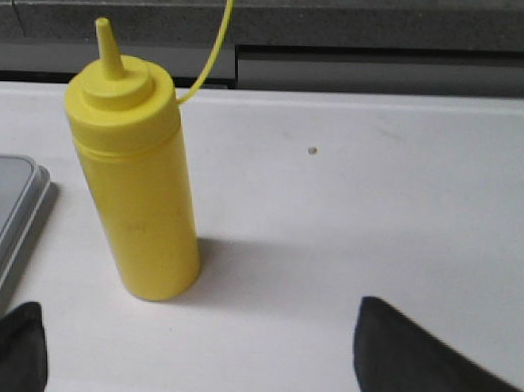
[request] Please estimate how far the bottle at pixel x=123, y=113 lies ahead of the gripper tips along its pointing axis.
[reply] 154 mm
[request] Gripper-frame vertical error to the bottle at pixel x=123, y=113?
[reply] 25 mm up
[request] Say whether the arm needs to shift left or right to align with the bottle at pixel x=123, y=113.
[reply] Left
